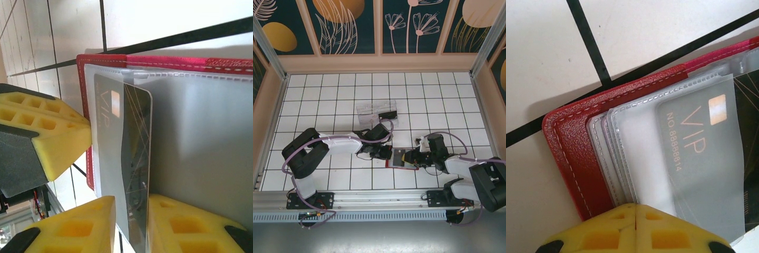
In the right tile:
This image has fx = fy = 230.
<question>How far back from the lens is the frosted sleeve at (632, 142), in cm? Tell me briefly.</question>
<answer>The range from the camera to the frosted sleeve at (632, 142) is 8.2 cm.</answer>
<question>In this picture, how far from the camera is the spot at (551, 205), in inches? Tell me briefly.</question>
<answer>The range from the camera to the spot at (551, 205) is 3.3 in.</answer>
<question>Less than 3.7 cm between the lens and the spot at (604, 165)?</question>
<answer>no</answer>
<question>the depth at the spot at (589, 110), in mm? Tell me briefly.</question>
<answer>The spot at (589, 110) lies at roughly 78 mm from the camera.</answer>
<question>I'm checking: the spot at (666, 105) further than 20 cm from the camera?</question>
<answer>no</answer>
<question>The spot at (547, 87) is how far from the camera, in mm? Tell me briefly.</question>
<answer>From the viewpoint of this photo, the spot at (547, 87) is 75 mm away.</answer>
